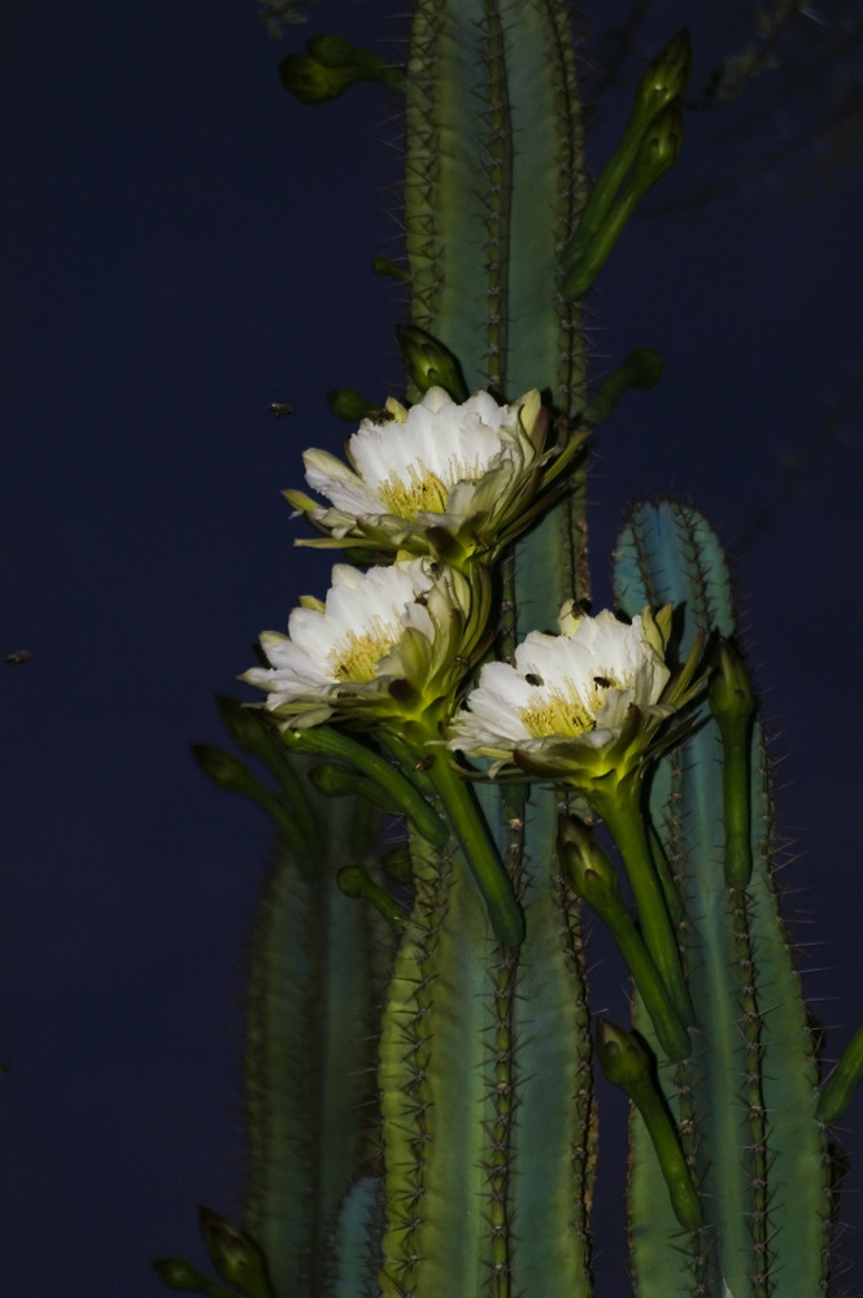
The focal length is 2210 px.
Give me the range from the camera to the white cactus flower at pixel <432, 478>. The white cactus flower at pixel <432, 478> sits 1.125 m from the camera.
What is the real-world size of the green flower bud at pixel <733, 761> at its longest? The estimate for the length of the green flower bud at pixel <733, 761> is 0.125 m.
I need the actual distance from the green flower bud at pixel <733, 761> to the white cactus flower at pixel <432, 478>, not the on-screen one. The direct distance between the green flower bud at pixel <733, 761> and the white cactus flower at pixel <432, 478> works out to 0.211 m.
